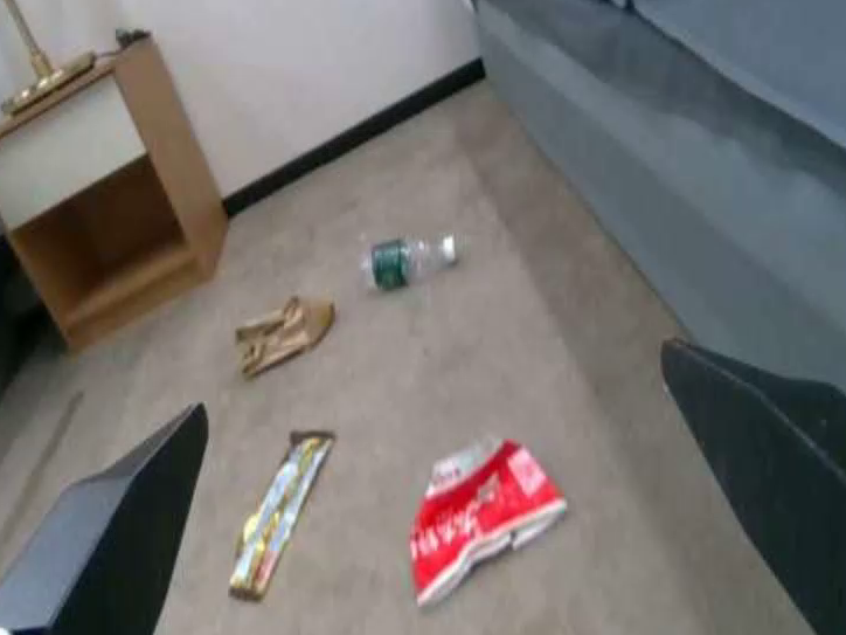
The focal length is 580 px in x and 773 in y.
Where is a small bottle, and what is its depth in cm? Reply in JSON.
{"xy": [408, 259], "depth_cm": 99.0}
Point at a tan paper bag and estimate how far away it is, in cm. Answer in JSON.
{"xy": [284, 333], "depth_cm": 99.0}
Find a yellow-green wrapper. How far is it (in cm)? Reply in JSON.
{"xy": [282, 510], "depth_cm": 73.2}
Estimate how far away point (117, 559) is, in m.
0.09
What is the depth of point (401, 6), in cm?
153.8
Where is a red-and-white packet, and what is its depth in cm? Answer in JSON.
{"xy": [482, 518], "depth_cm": 58.4}
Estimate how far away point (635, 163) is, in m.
0.59
